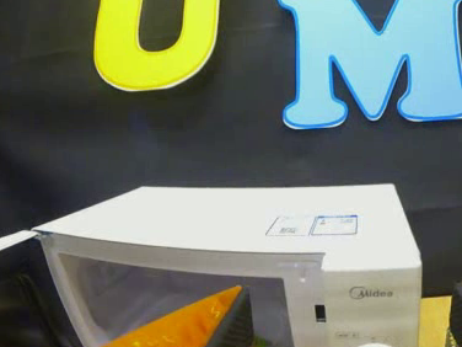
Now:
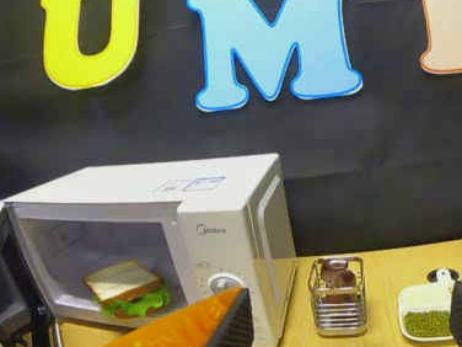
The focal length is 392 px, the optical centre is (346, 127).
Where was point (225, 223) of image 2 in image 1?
[392, 285]
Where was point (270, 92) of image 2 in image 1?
[374, 111]
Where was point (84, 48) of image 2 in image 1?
[146, 43]
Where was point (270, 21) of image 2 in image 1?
[377, 28]
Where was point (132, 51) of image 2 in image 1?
[208, 50]
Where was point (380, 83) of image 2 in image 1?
out of view
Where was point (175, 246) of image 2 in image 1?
[298, 310]
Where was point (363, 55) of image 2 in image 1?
out of view
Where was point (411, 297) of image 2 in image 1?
out of view
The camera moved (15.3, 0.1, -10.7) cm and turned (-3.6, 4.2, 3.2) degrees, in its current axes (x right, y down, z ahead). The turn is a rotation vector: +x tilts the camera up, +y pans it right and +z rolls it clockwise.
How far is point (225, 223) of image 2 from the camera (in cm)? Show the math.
Same point in image 1: (392, 285)
Lens distortion: too large to triangulate
Depth by eye ≈ 40.1 cm
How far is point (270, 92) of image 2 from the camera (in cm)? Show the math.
Same point in image 1: (374, 111)
Lens distortion: too large to triangulate
Depth by eye ≈ 78.1 cm
